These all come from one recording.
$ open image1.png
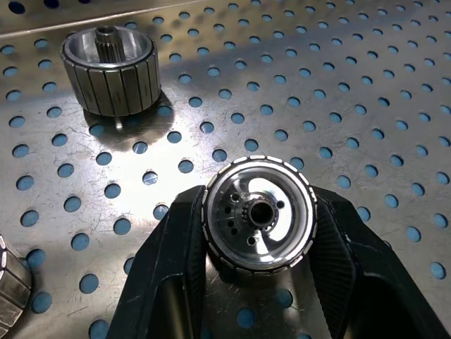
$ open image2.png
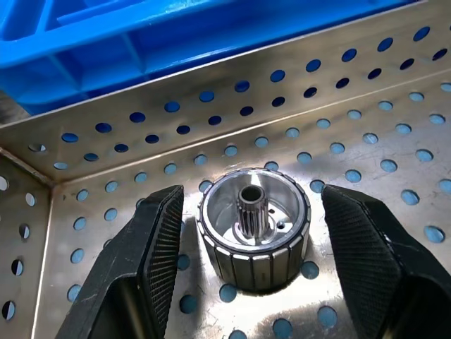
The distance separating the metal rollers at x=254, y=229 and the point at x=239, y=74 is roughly 61 mm.
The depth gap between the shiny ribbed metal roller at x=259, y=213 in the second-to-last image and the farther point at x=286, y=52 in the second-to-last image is 69 mm.
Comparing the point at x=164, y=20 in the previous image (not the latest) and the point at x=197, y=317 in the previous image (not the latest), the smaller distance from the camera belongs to the point at x=197, y=317 in the previous image (not the latest).
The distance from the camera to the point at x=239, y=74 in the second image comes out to 111 mm.
